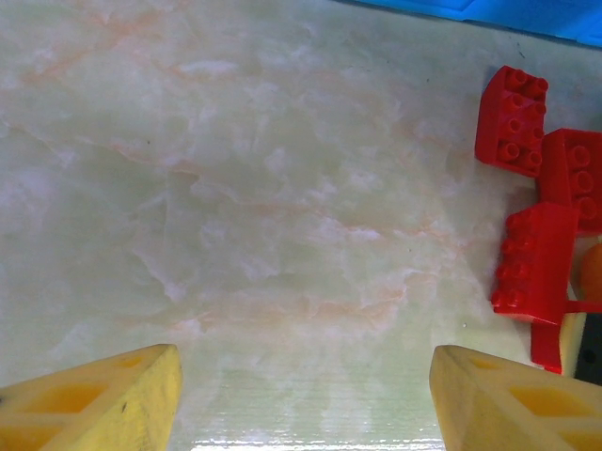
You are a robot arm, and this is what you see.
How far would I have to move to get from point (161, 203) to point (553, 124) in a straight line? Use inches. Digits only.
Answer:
10.1
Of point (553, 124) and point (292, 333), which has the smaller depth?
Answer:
point (292, 333)
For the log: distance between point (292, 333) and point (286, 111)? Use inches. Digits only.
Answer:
4.7
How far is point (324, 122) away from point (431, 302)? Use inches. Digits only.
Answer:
4.7
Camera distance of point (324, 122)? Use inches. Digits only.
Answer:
8.3
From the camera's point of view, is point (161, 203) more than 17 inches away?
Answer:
Nope
